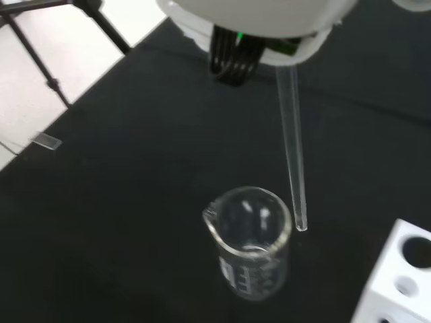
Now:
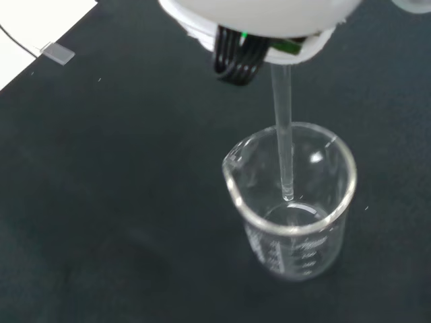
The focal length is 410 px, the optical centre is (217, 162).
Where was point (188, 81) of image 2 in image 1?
[160, 160]
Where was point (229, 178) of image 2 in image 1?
[209, 225]
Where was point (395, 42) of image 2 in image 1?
[308, 129]
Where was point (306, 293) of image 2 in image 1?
[263, 309]
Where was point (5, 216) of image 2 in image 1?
[16, 276]
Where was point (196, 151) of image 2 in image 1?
[173, 213]
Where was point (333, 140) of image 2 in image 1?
[275, 198]
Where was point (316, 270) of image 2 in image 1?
[270, 290]
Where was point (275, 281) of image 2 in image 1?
[241, 303]
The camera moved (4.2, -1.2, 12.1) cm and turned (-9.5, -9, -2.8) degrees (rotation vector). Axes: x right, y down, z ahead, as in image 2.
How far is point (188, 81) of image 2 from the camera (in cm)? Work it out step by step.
In image 1: (160, 160)
Lens distortion: small
Without the rotation = (160, 160) rotated by (9.5, 9, 2.8) degrees = (226, 90)
Shift in x = 226 - 188 = 38 px
Pixels from centre = 226 - 217 = 9 px
Depth = (focal length · move right - pixels from centre · move ahead) / shift = (410 · 4.2 - 9 · 12.1) / 38 = (1722 - 108.9) / 38 = 1613.1 / 38 = 42.4 cm
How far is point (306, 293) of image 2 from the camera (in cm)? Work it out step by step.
In image 1: (263, 309)
Lens distortion: small
Without the rotation = (263, 309) rotated by (9.5, 9, 2.8) degrees = (321, 242)
Shift in y = 242 - 293 = -51 px
Pixels from centre = 242 - 162 = 80 px
Depth = (focal length · move down - pixels from centre · move ahead) / shift = (410 · (-1.2) - 80 · 12.1) / (-51) = (-492 - 968) / (-51) = -1460 / (-51) = 28.6 cm
